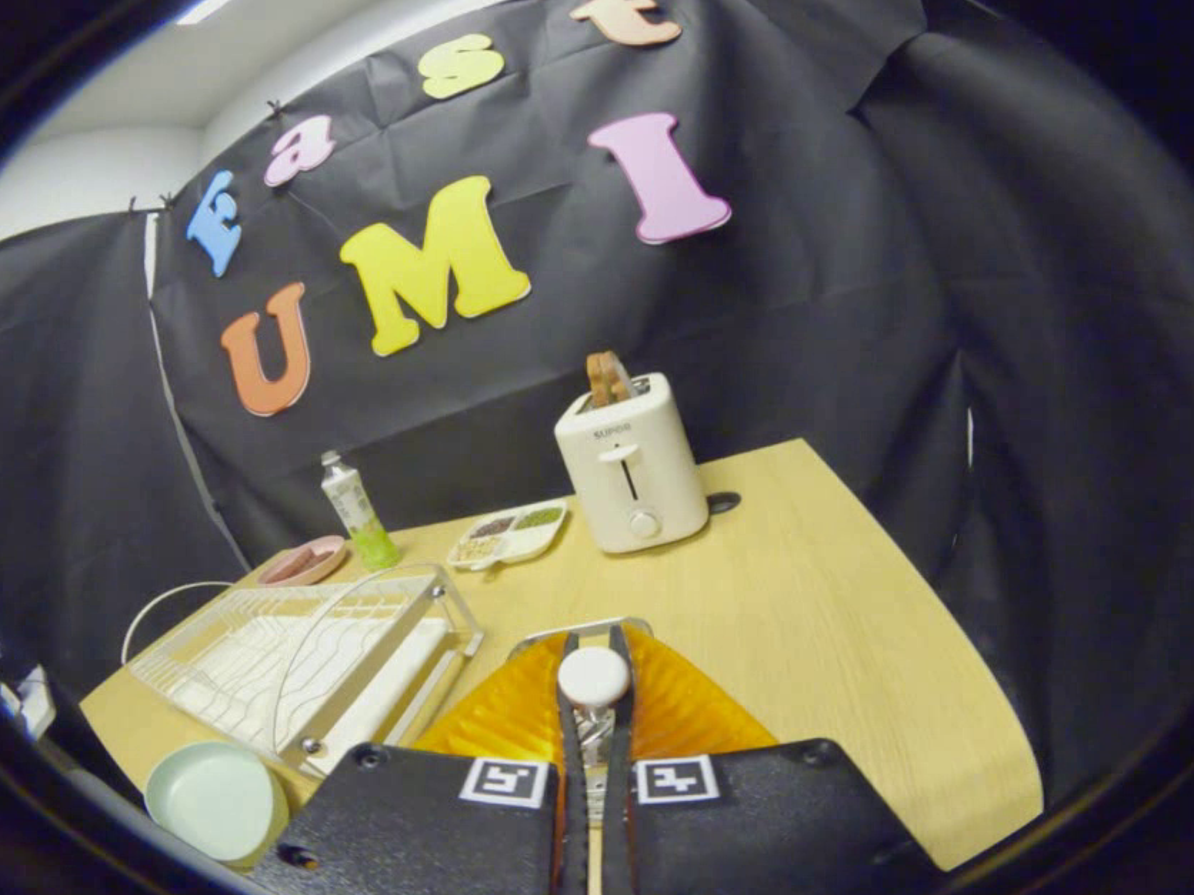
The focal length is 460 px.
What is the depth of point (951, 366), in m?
0.602
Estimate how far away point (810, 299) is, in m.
0.621
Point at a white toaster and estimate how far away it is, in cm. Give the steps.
Pixel: (626, 454)
Opposite edges: (573, 486), (689, 447)
Span in the image = √((689 − 573)² + (486 − 447)²) = 122 px
Actual span ≈ 11.6 cm
Distance from the camera = focal length × actual span ÷ span in the image = 460 × 11.6 ÷ 122 = 43.7 cm
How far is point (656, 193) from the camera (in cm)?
60.6
